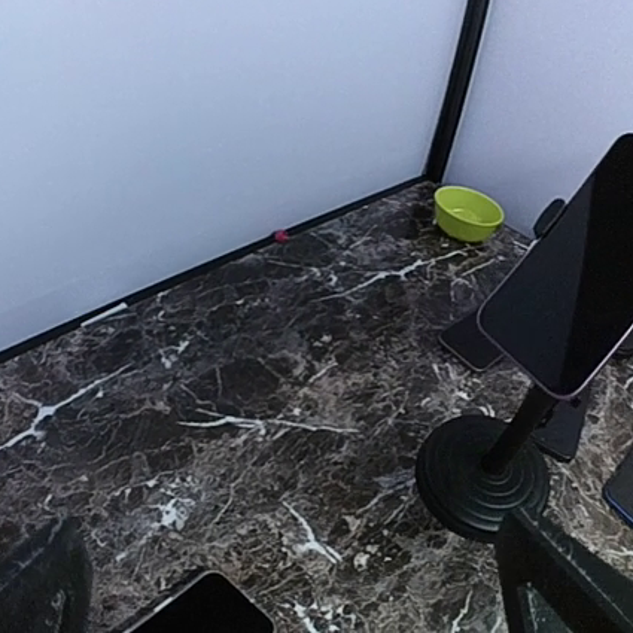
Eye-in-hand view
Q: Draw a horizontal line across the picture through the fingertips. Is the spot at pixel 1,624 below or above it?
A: Below
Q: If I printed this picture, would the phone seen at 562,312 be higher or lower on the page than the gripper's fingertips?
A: Higher
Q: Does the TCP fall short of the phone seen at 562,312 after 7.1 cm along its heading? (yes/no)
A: Yes
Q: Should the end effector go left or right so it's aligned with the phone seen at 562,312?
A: Right
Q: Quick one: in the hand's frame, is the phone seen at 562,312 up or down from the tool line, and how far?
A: Down 2.0 cm
